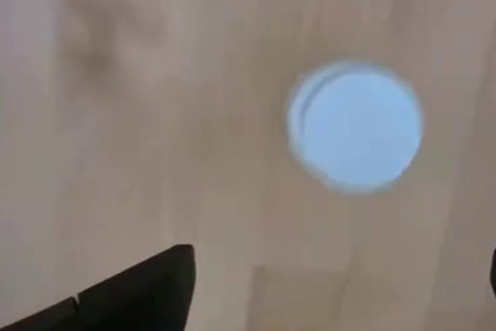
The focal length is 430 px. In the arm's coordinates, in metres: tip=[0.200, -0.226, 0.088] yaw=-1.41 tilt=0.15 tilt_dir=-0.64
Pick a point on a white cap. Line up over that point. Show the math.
White cap: at (354, 117)
Where the gripper would land: (288, 177)
Gap right in the picture: about 0.015 m
Gap up in the picture: about 0.034 m
Picture right, in the arm's axes = (cos(yaw), sin(yaw)) = (cos(-1.41), sin(-1.41)) = (0.160, -0.987)
Picture up, in the arm's axes = (-sin(yaw), cos(yaw)) = (0.987, 0.160)
Move = gap right * picture right + gap up * picture up = 0.015 * (0.160, -0.987) + 0.034 * (0.987, 0.160) = (0.036, -0.009) m
Target = tip + move = (0.200, -0.226) + (0.036, -0.009) = (0.236, -0.235) m
Length of the move = sqrt(0.036^2 + (-0.009)^2) = 0.037 m
Lined up to begin with (within 0.02 m)? 0.037 >= 0.02, so no
